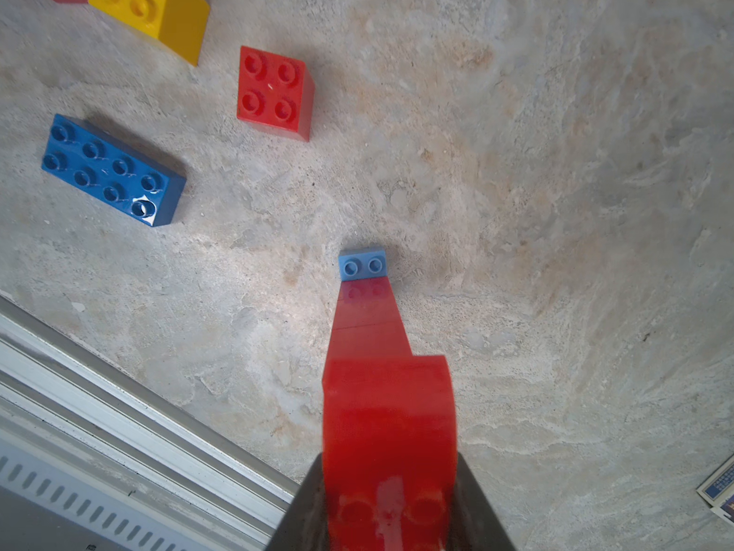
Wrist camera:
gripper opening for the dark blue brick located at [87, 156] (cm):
3
